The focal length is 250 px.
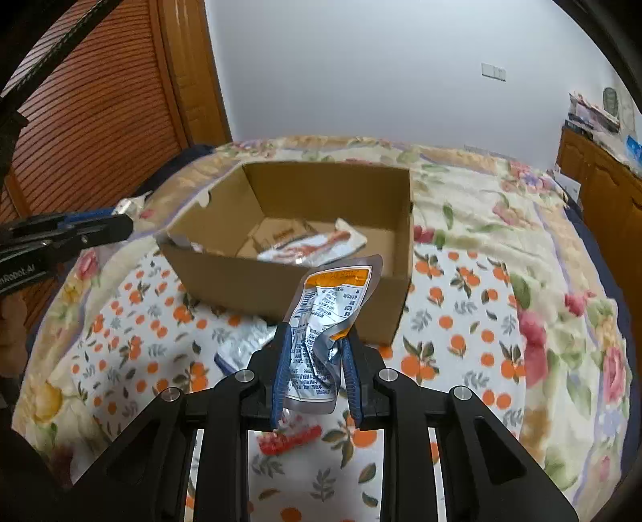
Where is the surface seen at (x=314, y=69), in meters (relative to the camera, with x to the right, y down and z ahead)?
(0.001, -1.331, 1.279)

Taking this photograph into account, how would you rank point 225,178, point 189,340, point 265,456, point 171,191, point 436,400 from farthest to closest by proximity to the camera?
point 171,191 > point 225,178 > point 189,340 > point 265,456 > point 436,400

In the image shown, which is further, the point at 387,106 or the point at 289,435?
the point at 387,106

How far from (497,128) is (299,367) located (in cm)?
186.8

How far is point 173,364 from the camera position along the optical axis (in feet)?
0.933

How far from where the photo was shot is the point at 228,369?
26.8cm

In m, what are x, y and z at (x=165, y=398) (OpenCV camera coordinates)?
(-0.049, 0.043, 0.062)

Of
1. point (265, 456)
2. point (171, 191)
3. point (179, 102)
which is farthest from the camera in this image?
point (179, 102)

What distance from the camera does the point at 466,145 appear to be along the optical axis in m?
1.314

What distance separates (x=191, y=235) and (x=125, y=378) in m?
0.250

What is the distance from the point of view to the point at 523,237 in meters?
0.417

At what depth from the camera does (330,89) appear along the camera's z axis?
1368 millimetres

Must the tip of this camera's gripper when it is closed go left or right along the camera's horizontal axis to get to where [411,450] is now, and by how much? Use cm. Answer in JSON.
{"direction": "right", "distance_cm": 2.3}

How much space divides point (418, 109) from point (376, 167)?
139.3cm

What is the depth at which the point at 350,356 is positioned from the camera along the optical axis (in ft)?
0.302

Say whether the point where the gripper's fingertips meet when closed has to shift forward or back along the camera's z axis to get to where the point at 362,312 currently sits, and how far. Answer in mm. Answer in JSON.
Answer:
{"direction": "forward", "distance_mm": 113}

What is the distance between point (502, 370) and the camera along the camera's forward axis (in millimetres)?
223

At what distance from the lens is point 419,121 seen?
133.2 cm

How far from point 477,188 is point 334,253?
0.526 metres

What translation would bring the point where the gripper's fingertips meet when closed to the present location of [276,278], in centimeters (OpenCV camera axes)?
(-3.8, -2.5, 11.2)

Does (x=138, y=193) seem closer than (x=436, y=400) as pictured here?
No

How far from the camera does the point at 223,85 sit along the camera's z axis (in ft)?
4.912

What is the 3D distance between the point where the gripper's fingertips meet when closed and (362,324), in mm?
141

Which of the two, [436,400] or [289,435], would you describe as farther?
[289,435]

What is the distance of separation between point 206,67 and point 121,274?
1.800m

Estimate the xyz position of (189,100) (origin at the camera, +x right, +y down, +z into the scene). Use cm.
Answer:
(-88.6, -117.4, 129.8)

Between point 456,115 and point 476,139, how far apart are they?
0.724 ft
